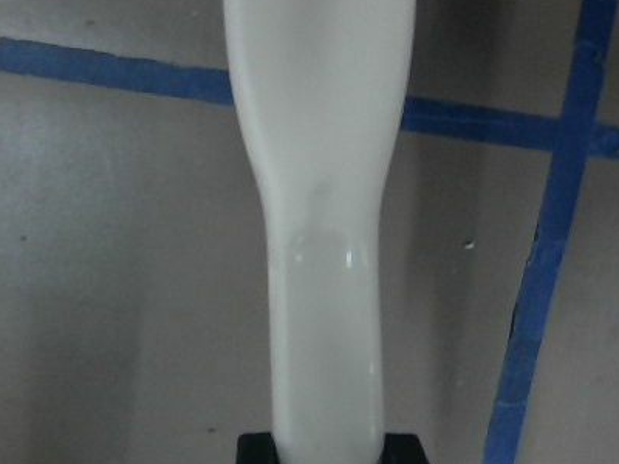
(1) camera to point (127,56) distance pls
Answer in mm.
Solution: 213 mm
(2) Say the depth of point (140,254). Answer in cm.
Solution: 22.4 cm
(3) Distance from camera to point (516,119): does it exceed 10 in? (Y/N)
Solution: N
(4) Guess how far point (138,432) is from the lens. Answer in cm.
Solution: 23.4 cm
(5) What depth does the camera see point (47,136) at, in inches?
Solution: 8.6 in
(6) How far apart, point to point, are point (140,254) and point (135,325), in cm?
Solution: 2.4 cm
